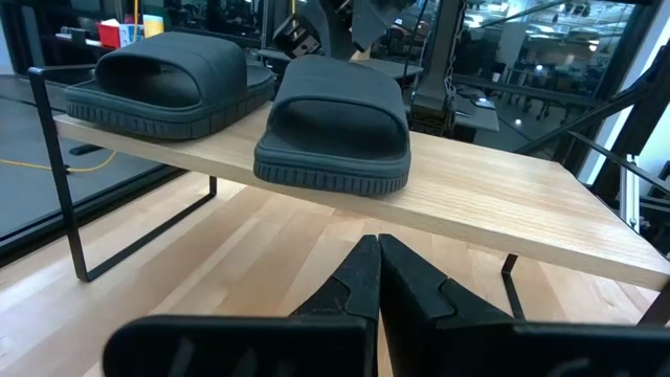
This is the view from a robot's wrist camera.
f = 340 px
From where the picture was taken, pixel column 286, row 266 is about 386 millimeters away.
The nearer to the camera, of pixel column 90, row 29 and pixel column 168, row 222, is pixel column 168, row 222.
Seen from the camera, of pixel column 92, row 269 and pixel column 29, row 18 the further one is pixel column 29, row 18.
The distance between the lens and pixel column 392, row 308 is 82 millimeters.
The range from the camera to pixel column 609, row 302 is 414 millimeters.
